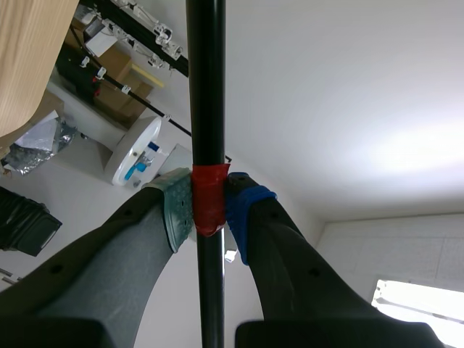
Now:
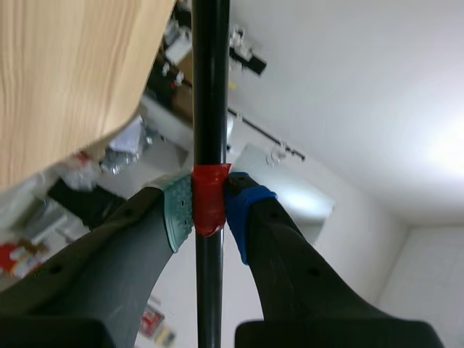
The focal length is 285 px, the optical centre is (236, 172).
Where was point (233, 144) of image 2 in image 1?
[162, 145]
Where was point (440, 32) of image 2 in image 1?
[347, 53]
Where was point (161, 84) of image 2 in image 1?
[81, 77]
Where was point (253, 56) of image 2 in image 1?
[181, 55]
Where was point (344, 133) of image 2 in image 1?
[269, 136]
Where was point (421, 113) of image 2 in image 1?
[333, 122]
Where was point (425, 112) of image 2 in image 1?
[337, 121]
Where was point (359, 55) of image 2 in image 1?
[281, 65]
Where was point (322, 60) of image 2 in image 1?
[249, 67]
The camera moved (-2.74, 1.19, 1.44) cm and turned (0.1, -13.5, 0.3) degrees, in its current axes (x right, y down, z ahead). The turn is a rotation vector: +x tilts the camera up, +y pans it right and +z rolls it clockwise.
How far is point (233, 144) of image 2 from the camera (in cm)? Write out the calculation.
Same point in image 1: (162, 145)
Lens distortion: small
Corrected for the turn = (162, 145) rotated by (-0.1, 13.5, -0.3) degrees = (231, 147)
Disparity in y = 147 - 144 = 3 px, too small to triangulate
Depth ≈ 254.3 cm
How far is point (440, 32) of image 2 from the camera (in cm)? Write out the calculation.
Same point in image 1: (347, 53)
Lens distortion: small
Corrected for the turn = (347, 53) rotated by (-0.1, 13.5, -0.3) degrees = (433, 37)
Disparity in x = 433 - 440 = -7 px, too small to triangulate
Depth ≈ 114.8 cm
